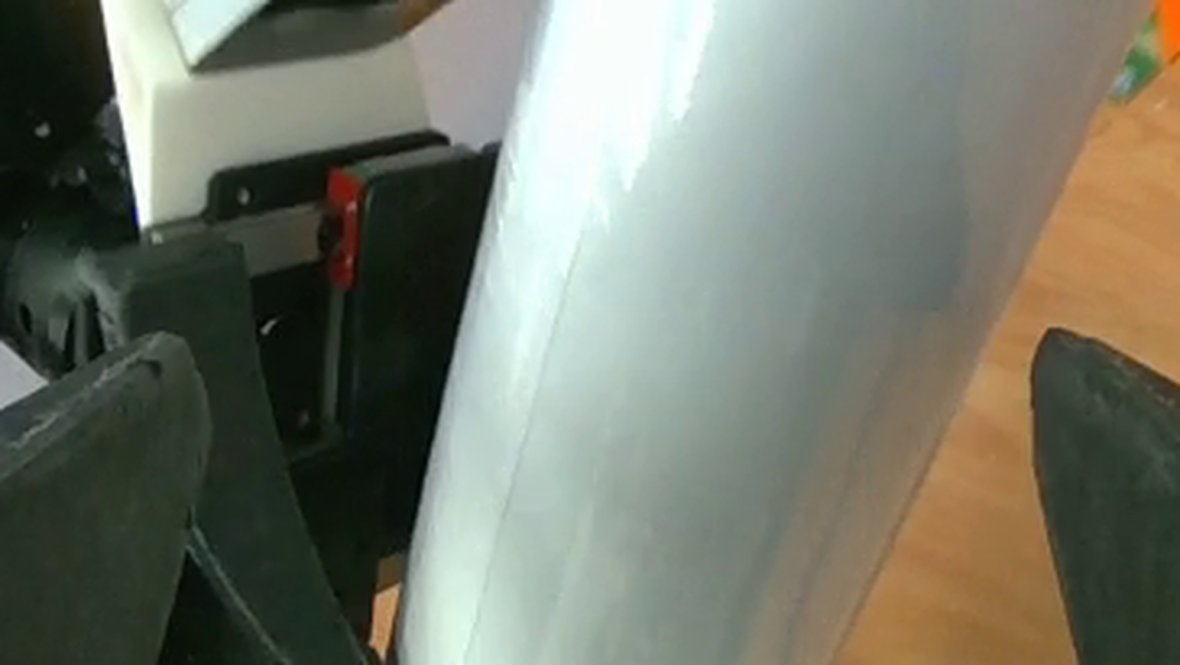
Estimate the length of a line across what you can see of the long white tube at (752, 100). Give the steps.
True size ≈ 5.7 cm
Endpoints: (549, 5), (1036, 234)
Size in the image = √((1036 − 549)² + (234 − 5)²) = 538 px
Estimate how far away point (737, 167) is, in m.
0.138
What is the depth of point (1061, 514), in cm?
13.6
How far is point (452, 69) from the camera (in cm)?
80.4
